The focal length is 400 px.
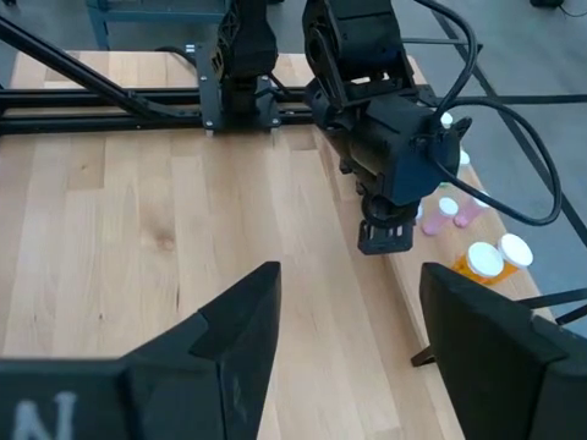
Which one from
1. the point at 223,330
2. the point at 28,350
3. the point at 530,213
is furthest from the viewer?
the point at 530,213

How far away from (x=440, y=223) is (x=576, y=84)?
9.067 ft

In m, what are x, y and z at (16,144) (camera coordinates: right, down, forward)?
(-0.406, -0.110, 0.591)

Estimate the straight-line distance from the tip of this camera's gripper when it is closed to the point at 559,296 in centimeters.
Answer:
36.4

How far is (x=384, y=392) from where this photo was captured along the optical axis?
477 mm

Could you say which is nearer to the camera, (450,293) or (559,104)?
(450,293)

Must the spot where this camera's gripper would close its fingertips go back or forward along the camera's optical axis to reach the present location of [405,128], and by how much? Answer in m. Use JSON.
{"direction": "forward", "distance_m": 0.187}

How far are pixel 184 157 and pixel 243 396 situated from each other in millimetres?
588

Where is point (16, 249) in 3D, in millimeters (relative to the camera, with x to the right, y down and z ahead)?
(-349, 38, 509)

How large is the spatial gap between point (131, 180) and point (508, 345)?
1.953ft

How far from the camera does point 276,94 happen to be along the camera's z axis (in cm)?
70.3

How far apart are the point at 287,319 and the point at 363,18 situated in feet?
1.17

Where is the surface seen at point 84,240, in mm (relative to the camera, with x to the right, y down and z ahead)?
(-273, 26, 529)

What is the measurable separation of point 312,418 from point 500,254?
298 mm

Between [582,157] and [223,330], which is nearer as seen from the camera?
[223,330]

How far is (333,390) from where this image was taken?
1.544 feet

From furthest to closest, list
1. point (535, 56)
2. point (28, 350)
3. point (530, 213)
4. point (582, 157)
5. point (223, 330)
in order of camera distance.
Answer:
point (535, 56) > point (582, 157) > point (530, 213) > point (28, 350) > point (223, 330)

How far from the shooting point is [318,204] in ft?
2.01

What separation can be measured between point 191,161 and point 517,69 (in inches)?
104.39

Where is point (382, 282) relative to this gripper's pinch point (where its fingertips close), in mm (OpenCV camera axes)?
(110, 71, 447)

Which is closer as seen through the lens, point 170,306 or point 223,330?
point 223,330

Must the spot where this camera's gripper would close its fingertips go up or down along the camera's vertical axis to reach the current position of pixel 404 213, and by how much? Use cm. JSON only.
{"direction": "up", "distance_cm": 2.5}

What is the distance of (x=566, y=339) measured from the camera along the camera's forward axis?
0.06m

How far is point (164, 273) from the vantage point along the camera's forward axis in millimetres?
520

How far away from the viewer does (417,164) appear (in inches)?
12.28

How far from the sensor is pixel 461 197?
603mm

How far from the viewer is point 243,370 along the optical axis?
74mm
